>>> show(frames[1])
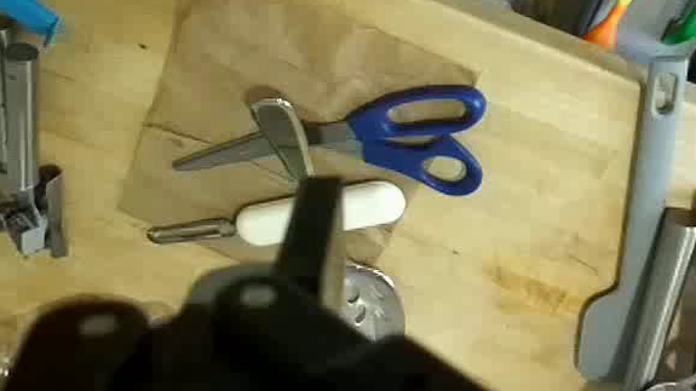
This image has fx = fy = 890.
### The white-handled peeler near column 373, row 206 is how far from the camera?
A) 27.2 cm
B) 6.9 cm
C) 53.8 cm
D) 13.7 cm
C

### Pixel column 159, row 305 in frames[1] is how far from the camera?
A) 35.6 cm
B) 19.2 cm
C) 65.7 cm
C

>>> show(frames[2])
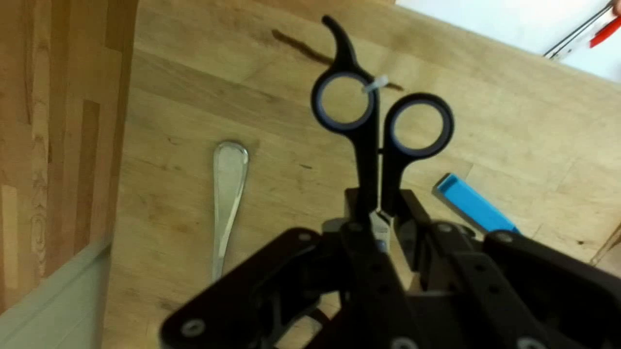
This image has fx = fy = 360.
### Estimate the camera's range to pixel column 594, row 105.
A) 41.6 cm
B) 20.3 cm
B

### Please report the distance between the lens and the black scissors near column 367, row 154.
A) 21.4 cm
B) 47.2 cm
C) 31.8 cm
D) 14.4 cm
D

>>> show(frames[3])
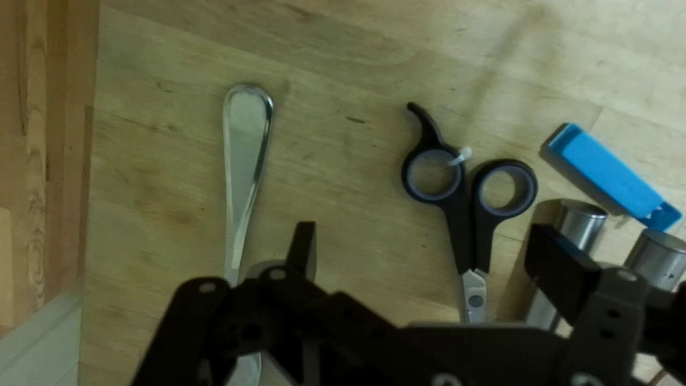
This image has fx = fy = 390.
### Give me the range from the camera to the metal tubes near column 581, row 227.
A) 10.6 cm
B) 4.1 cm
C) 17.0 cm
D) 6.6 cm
C

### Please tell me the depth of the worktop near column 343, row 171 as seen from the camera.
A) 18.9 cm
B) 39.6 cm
A

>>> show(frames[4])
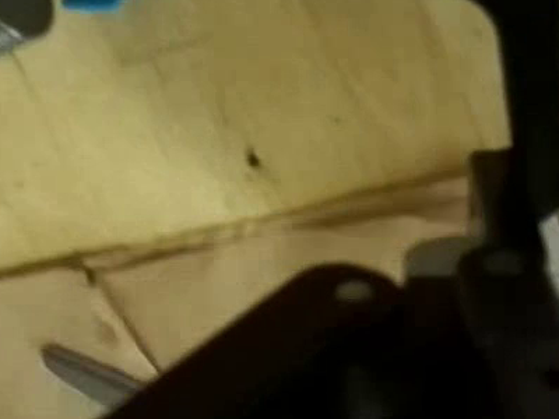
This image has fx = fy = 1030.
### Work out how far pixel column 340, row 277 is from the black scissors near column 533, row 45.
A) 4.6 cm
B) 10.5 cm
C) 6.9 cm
A

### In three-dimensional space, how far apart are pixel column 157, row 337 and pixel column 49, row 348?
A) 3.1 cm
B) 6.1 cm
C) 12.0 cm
A

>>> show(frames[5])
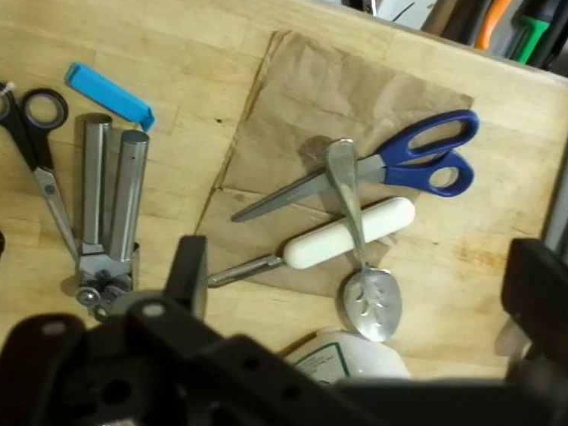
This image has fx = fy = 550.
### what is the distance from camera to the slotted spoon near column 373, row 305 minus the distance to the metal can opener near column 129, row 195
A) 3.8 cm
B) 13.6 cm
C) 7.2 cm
B

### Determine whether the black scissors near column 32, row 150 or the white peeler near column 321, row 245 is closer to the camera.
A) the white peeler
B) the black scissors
B

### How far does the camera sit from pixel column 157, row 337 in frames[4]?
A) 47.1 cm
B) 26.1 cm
B

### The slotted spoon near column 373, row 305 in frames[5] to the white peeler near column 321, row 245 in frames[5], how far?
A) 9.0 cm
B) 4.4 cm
A

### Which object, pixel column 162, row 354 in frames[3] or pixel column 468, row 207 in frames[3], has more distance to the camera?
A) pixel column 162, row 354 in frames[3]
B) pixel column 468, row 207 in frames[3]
B

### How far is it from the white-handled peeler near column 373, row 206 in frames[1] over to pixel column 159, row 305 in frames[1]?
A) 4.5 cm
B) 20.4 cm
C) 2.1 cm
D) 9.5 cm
B

